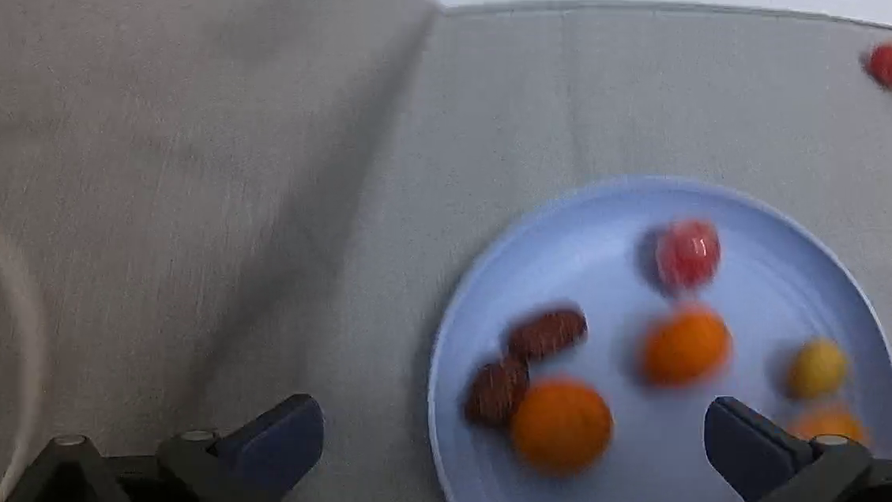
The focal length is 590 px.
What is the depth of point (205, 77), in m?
0.17
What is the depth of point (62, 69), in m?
0.14
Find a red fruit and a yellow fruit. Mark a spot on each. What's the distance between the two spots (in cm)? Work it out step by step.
Red fruit: pixel (690, 250), depth ≈ 24.5 cm
Yellow fruit: pixel (817, 371), depth ≈ 22.2 cm
Gap across the image ≈ 7.3 cm
Depth gap = 24.5 - 22.2 = 2.3 cm
Straight-line distance = √(gap across the image² + depth gap²) = √(7.3² + 2.3²) = 7.7 cm
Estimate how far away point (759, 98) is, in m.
0.33
